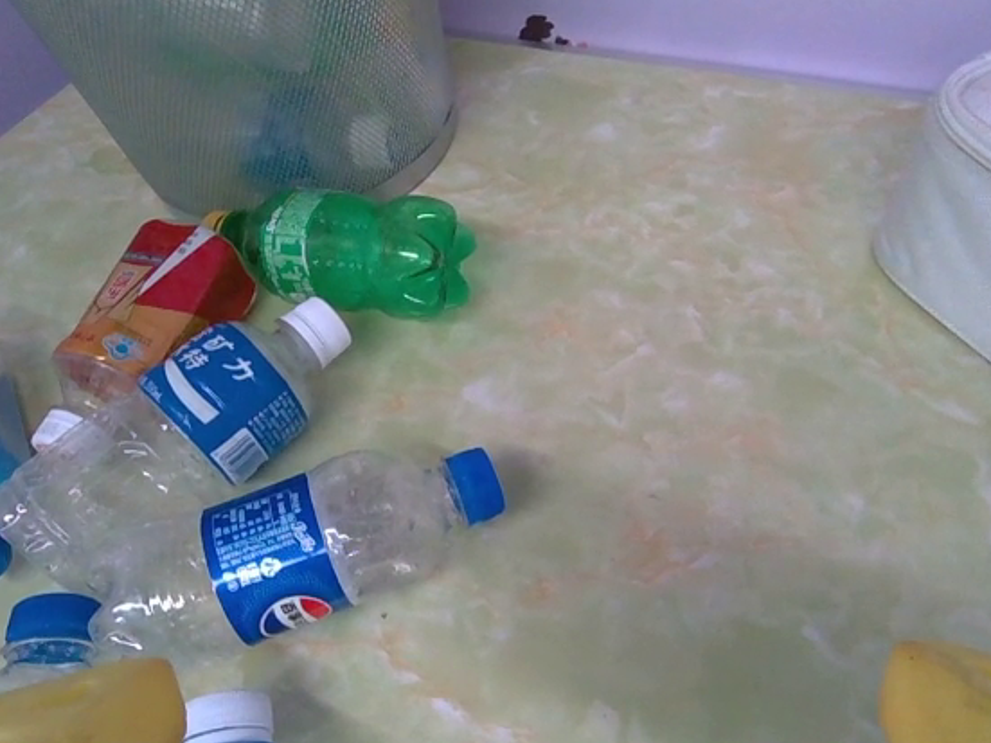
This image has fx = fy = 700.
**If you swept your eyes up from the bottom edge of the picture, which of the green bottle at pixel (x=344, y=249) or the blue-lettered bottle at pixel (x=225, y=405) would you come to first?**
the blue-lettered bottle

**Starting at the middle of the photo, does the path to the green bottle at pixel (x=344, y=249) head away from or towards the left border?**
towards

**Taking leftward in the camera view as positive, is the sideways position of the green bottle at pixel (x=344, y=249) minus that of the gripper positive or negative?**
positive

